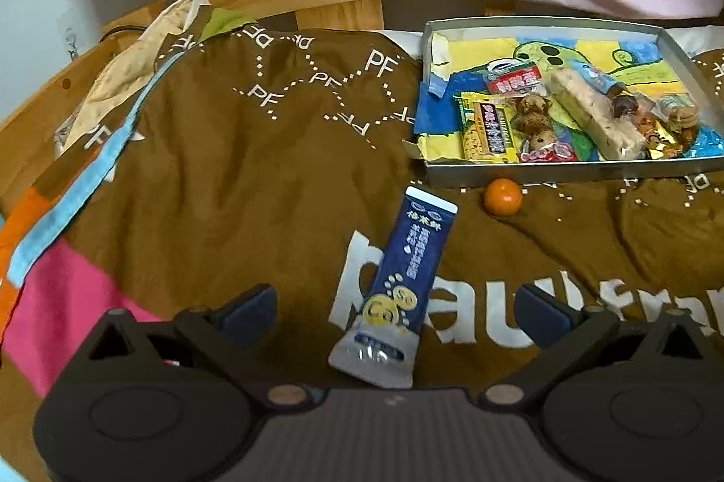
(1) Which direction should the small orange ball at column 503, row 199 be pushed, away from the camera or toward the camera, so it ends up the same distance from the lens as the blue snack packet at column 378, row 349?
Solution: toward the camera
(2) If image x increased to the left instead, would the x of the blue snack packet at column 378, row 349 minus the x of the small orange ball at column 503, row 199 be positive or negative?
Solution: positive
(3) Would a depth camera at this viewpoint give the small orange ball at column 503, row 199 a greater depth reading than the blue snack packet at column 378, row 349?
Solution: yes
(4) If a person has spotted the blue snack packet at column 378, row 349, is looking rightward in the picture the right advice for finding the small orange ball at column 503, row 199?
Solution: yes
